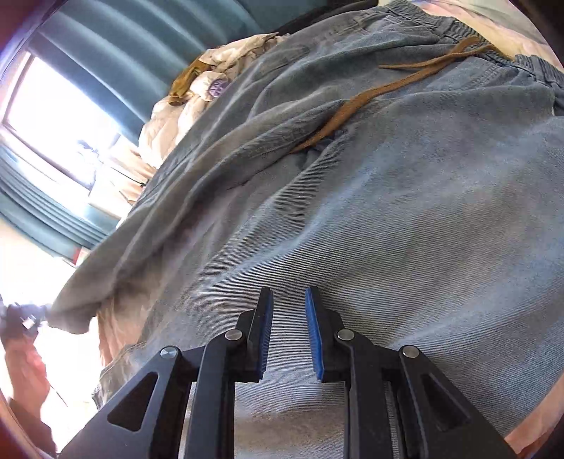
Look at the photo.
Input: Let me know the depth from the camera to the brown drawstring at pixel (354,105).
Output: approximately 16.8 centimeters
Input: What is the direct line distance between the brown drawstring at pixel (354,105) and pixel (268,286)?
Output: approximately 17.4 centimeters
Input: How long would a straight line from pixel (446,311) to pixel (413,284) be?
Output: approximately 2.6 centimeters
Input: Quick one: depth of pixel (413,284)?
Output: approximately 10.3 centimeters
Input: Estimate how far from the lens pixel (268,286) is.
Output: approximately 14.2 centimeters
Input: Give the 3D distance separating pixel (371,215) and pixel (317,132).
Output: approximately 10.5 centimeters
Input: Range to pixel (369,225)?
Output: approximately 12.6 centimeters
